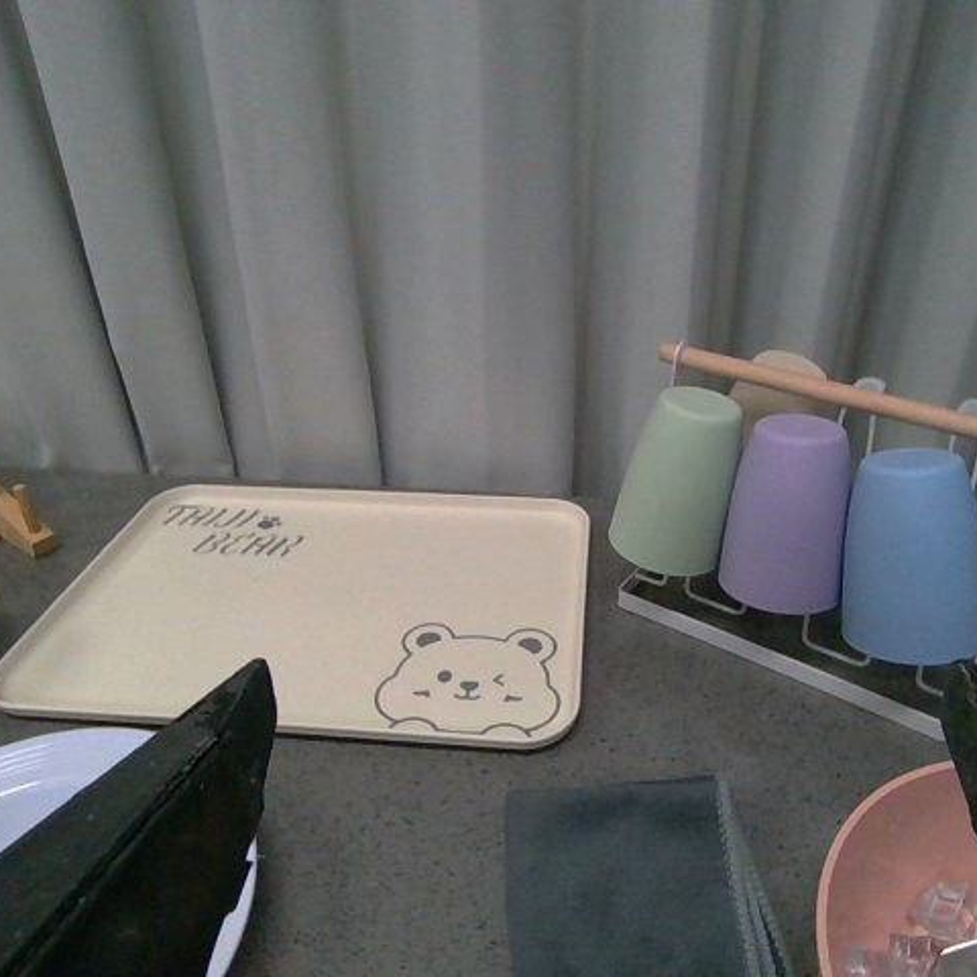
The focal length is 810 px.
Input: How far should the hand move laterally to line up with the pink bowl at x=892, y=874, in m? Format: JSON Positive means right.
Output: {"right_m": 0.149}
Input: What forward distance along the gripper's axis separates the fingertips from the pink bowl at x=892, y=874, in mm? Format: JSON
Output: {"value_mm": 143}
